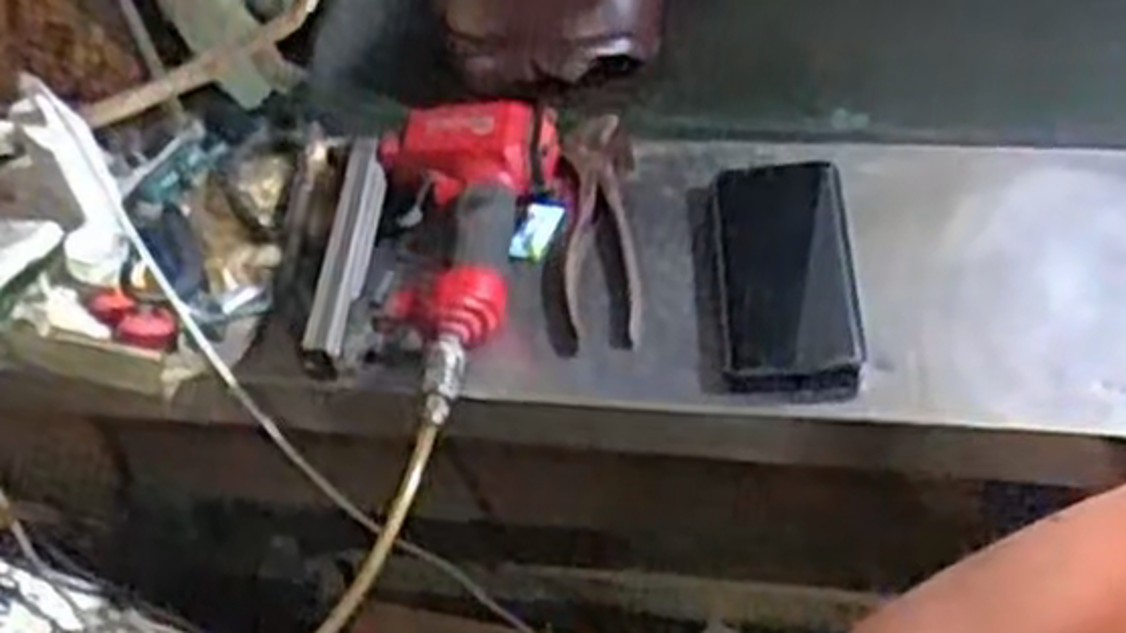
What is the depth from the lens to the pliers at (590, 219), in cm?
89.4
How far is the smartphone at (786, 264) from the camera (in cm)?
85.0
